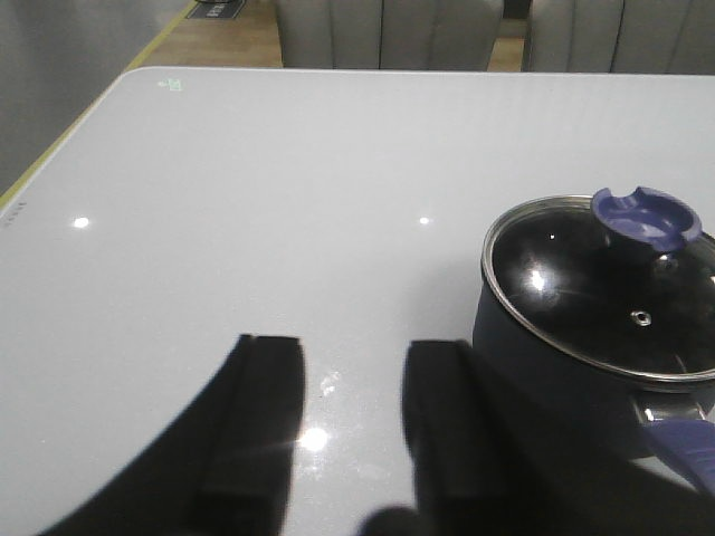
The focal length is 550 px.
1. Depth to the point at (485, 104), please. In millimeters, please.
Approximately 763 mm
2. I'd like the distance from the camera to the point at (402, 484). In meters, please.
Approximately 0.337 m
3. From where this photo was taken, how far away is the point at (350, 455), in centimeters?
Approximately 35.1 cm
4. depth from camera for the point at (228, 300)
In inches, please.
Approximately 18.0 in
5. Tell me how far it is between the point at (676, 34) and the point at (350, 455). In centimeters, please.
Approximately 123.8 cm
